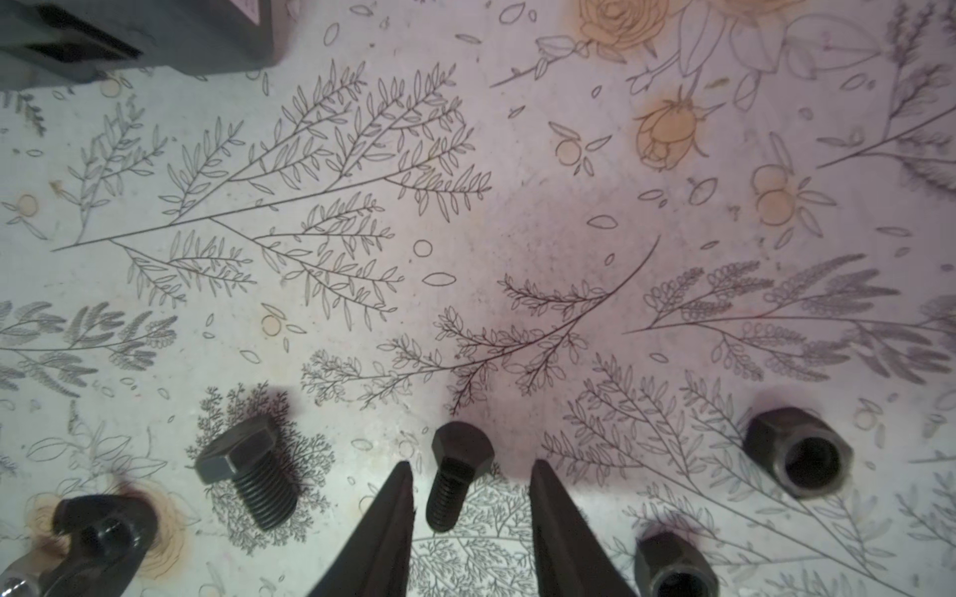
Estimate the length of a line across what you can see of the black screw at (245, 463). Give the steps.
Real span ≈ 3.5 cm
Edges: (226, 430), (280, 524)
Span in pixels = √((280 − 226)² + (524 − 430)²) = 108 px
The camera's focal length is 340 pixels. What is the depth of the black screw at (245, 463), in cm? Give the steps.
Depth = focal length × real span / span in pixels = 340 × 3.5 / 108 = 11.0 cm
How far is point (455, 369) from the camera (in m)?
0.116
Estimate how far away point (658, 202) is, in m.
0.105
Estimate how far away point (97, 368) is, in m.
0.132
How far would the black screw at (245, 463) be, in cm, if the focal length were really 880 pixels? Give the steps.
Depth = focal length × real span / span in pixels = 880 × 3.5 / 108 = 28.5 cm
